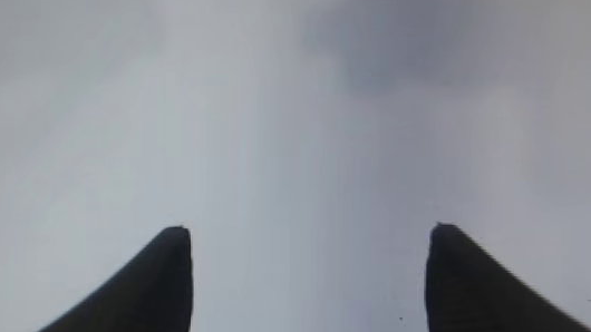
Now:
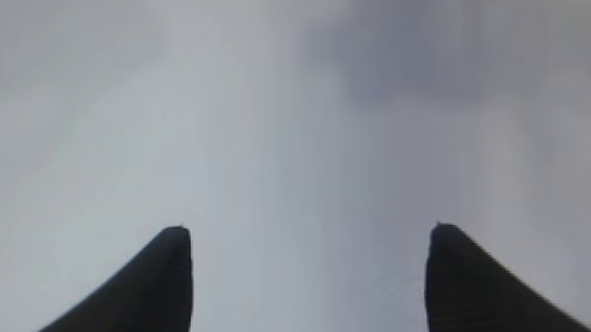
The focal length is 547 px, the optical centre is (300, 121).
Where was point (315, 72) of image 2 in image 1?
[313, 48]
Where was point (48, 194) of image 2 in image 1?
[43, 172]
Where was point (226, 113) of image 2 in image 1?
[223, 89]
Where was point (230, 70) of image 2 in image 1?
[226, 46]
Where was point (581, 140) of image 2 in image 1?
[583, 117]
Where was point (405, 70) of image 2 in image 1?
[405, 46]
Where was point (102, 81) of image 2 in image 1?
[96, 57]
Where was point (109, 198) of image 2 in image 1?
[105, 176]
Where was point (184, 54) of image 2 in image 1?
[180, 29]
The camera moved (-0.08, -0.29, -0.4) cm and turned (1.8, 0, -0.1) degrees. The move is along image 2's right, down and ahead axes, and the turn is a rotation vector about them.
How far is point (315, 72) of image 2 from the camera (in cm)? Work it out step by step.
Same point in image 1: (313, 48)
Lens distortion: small
With the camera's turn undone = (313, 48) rotated by (-1.8, 0, 0.1) degrees = (313, 65)
Shift in y = 65 − 72 = -7 px, too small to triangulate
Depth ≈ 27.1 cm
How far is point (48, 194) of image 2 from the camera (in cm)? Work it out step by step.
Same point in image 1: (43, 172)
Lens distortion: small
With the camera's turn undone = (43, 172) rotated by (-1.8, 0, 0.1) degrees = (42, 189)
Shift in x = 42 − 48 = -6 px, too small to triangulate
Depth ≈ 26.0 cm
